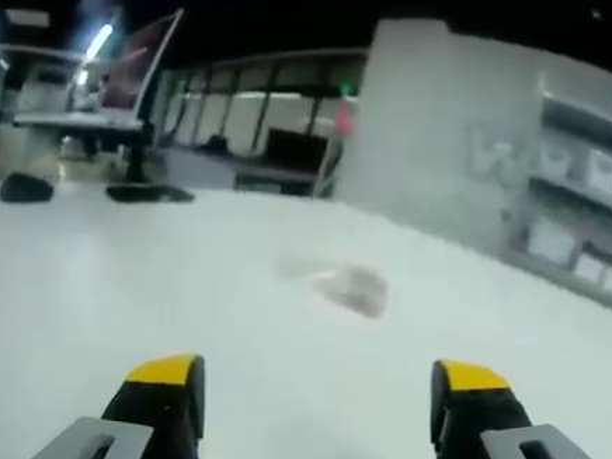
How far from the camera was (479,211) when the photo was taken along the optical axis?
101.02 inches

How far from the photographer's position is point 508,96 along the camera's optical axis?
91.97 inches

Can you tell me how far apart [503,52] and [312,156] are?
257.9 centimetres

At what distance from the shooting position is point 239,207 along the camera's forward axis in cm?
63.1

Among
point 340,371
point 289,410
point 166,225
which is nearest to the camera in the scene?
point 289,410

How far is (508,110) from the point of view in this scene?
235.6 cm

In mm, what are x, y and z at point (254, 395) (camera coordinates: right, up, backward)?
(-30, -96, -150)

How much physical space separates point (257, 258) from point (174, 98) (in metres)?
5.91

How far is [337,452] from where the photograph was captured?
12.0 cm

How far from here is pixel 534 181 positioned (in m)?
2.20

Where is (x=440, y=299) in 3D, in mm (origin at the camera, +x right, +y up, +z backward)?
(188, -99, -378)

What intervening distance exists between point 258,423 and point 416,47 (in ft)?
12.27

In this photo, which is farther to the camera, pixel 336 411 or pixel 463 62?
pixel 463 62

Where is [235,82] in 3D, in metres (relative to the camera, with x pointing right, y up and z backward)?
(-1.237, 2.562, -4.598)

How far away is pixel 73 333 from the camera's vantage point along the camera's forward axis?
0.14m

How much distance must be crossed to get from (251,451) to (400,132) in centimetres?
329.2

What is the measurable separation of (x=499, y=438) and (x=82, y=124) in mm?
615

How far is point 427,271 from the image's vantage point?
1.655 feet

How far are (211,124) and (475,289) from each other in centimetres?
526.4

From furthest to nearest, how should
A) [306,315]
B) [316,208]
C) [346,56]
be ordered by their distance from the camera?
[346,56] > [316,208] > [306,315]

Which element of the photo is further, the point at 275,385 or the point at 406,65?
the point at 406,65

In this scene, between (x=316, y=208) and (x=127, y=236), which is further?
(x=316, y=208)

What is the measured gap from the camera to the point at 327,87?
375.0cm
